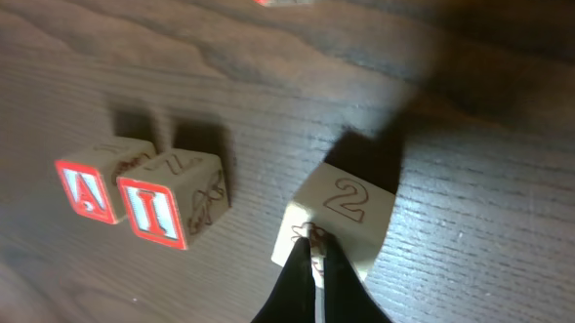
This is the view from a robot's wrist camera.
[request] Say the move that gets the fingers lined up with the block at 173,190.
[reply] Shift 51mm left and 7mm up.
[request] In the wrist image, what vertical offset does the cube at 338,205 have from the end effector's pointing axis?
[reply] 12mm up relative to the gripper axis.
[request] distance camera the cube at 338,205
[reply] Approximately 101mm.
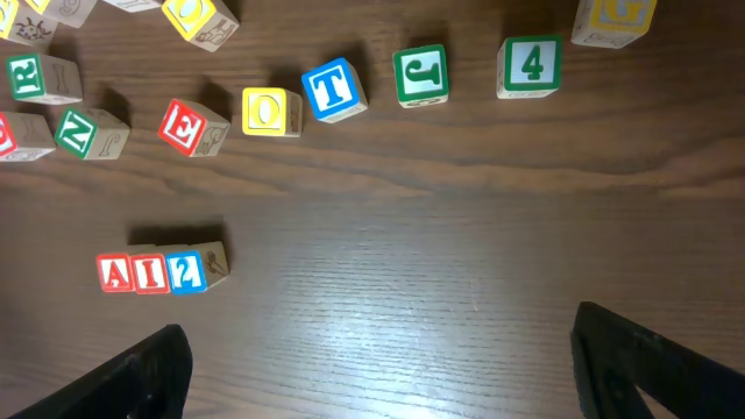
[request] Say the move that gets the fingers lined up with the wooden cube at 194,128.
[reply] Shift 118mm left and 15mm up.
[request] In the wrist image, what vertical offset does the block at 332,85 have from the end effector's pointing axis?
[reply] 43mm up relative to the gripper axis.
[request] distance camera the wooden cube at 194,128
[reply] Approximately 252mm.
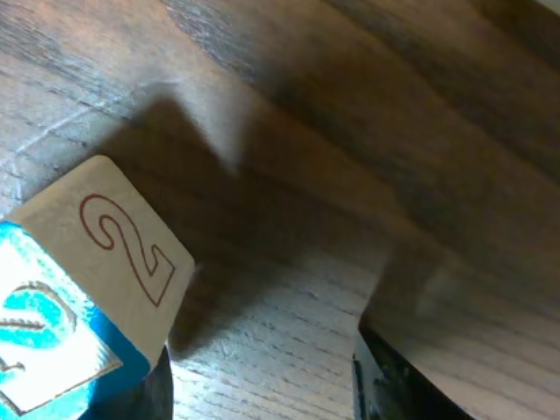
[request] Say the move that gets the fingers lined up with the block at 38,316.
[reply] Shift 29mm left and 32mm up.
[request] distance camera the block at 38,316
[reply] Approximately 61mm.
